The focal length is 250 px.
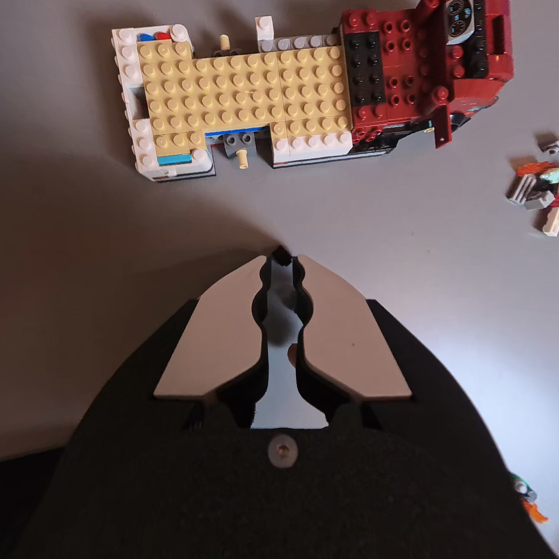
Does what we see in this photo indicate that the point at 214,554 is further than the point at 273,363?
No

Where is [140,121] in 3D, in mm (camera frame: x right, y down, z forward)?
(-65, -75, 117)

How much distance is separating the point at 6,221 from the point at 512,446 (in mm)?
341

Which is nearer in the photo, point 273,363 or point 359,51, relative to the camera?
point 359,51

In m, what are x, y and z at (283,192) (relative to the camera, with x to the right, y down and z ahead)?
(0.003, -0.051, 0.145)

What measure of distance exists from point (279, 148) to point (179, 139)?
0.048 m

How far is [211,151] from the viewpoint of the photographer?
0.460 ft

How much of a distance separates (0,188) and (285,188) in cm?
15.4

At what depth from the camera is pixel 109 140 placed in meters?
0.137

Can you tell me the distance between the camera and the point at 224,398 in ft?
0.217

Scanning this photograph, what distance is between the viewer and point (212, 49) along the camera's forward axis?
0.135 m

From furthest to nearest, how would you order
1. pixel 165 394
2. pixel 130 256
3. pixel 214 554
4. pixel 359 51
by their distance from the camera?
pixel 130 256, pixel 359 51, pixel 165 394, pixel 214 554

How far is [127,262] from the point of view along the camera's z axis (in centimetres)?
14.5

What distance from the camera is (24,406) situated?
15.0cm

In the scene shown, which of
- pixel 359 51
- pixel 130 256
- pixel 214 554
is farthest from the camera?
pixel 130 256

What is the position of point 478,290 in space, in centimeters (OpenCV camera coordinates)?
(12.7, 0.6, 15.7)

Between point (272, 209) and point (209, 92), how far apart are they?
0.063 metres

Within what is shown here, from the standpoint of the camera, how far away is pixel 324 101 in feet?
0.396

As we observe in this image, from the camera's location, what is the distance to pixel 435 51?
112 mm

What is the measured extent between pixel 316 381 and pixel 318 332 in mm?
17

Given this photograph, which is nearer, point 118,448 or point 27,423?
point 118,448

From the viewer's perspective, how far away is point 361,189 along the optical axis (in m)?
0.147

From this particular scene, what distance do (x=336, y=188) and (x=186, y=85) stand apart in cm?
9.1
